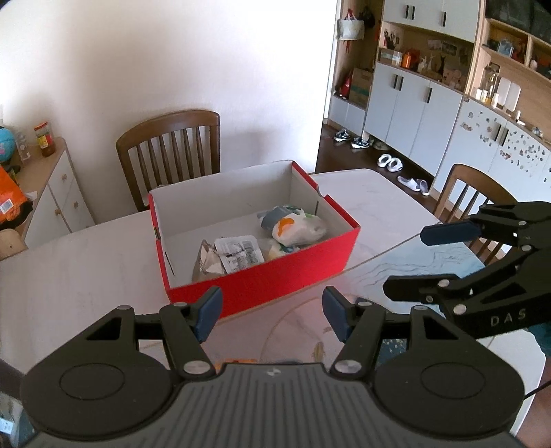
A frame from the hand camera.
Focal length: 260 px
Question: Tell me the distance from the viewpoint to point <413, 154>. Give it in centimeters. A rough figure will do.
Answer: 206 centimeters

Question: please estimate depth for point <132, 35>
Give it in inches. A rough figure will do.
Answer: 26 inches

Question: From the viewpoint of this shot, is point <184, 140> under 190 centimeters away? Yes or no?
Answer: yes

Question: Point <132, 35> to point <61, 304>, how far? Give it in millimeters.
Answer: 935 millimeters

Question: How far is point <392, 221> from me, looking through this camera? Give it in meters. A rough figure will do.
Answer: 0.54 meters

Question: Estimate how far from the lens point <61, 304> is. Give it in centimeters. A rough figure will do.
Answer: 33 centimeters

